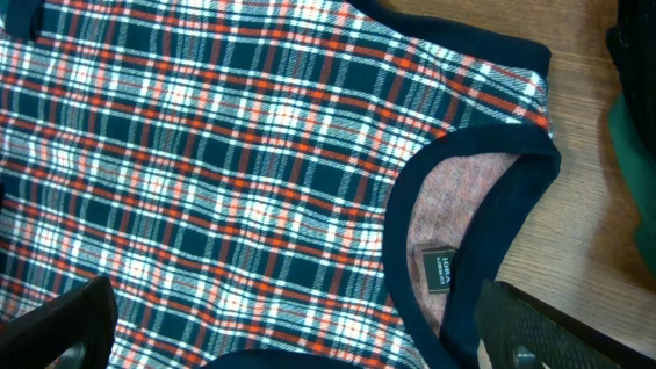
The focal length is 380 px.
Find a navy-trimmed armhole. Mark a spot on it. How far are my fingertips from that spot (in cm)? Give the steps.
Where the fingertips would meet: pixel (304, 297), depth ≈ 9.5 cm
Navy-trimmed armhole: pixel (516, 138), depth ≈ 22.1 cm
Forward = object depth − fingertip depth = 22.1 − 9.5 = 12.6 cm
Right of the fingertips ≈ 12.4 cm
Down from the fingertips ≈ -4.7 cm
Total distance = √(forward² + right² + down²) = √(12.6² + 12.4² + (-4.7)²) = 18.3 cm
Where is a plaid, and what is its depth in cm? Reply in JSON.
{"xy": [204, 123], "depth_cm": 28.5}
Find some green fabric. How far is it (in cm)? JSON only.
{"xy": [655, 196], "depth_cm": 22.6}
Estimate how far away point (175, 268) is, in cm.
29.8
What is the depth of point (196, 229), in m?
0.292
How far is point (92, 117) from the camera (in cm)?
30.4
